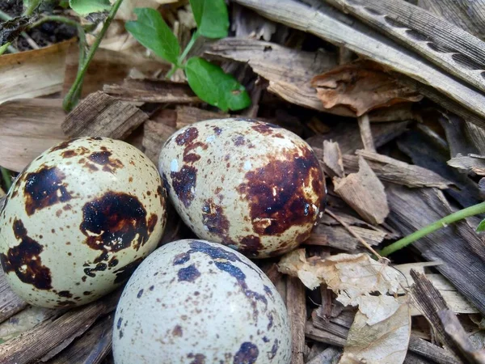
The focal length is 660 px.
Can I get the width of the small green leaflet @ (x=216, y=85) in cm?

0.7 cm

the depth at the small green leaflet @ (x=216, y=85) in cm?

14.3 cm

What's the speckled quail egg @ (x=244, y=184)'s width in cm?

2.4 cm

Measure the small green leaflet @ (x=216, y=85) for me, longest side. (Unit: cm)

1.6 cm

distance camera the wood chip @ (x=396, y=171)
(Unit: cm)

13.6 cm

So how far away from us is the speckled quail egg @ (x=244, y=184) in this picture in cm?

12.1 cm

What's the z-distance of the curled dry leaf @ (x=349, y=280) from the camera in cm?

12.5 cm

